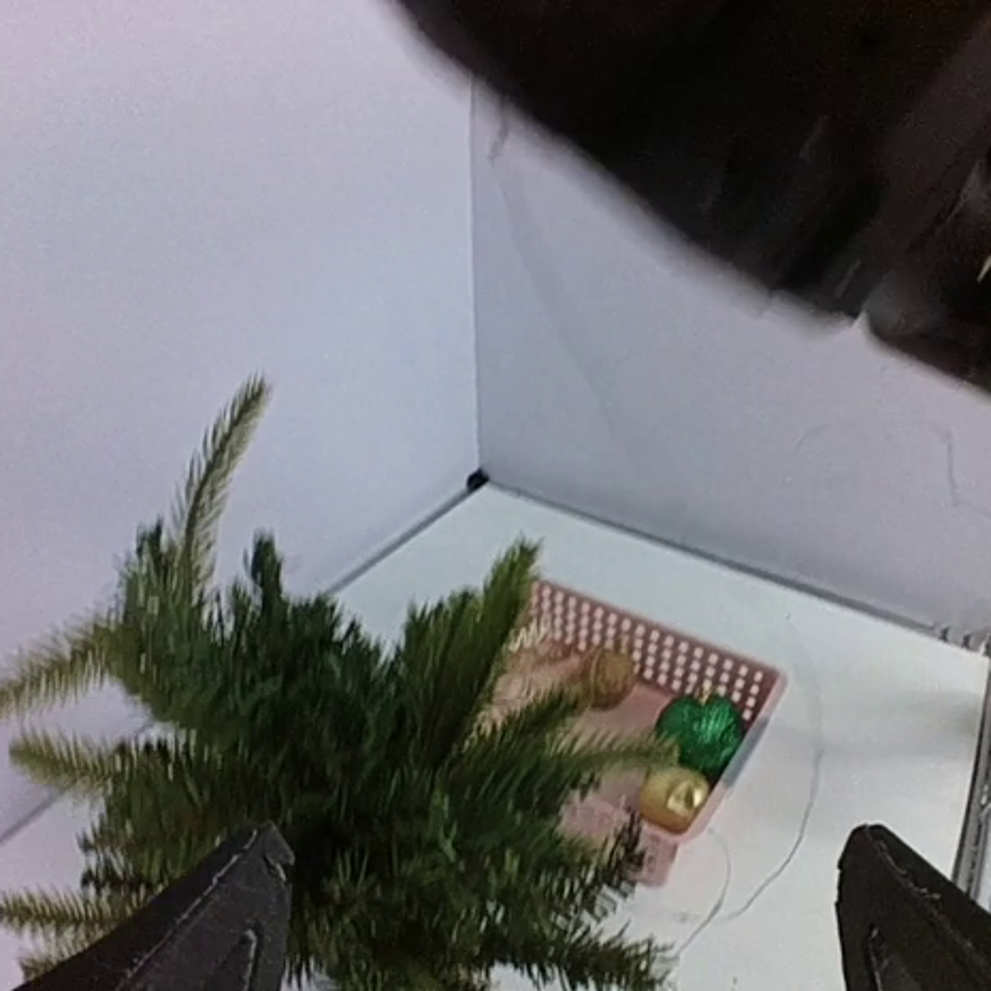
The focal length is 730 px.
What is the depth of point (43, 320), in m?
0.453
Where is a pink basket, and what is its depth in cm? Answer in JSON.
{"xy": [676, 665], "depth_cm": 66.1}
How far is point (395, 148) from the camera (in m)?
0.727
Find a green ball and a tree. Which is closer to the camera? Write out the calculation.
Green ball: pixel (704, 729), depth ≈ 56.8 cm
Tree: pixel (414, 804), depth ≈ 22.3 cm
Compare the depths: 22.3 < 56.8
Closer: tree
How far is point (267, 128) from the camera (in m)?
0.577
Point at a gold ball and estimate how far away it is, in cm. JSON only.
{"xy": [676, 793], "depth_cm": 53.1}
